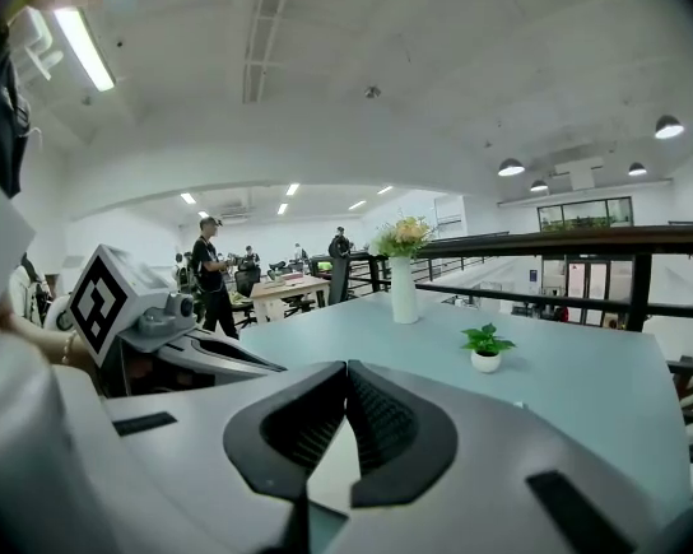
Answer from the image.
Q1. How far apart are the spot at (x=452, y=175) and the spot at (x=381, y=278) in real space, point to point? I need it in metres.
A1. 3.65

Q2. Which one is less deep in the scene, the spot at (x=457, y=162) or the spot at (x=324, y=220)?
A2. spot at (x=457, y=162)

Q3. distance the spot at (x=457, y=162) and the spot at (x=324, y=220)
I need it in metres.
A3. 3.75

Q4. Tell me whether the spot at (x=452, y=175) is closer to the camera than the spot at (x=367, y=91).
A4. nope

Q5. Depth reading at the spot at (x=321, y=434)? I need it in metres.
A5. 0.09

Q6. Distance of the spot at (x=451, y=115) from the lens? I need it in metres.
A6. 2.54

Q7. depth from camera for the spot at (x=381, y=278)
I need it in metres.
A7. 1.43

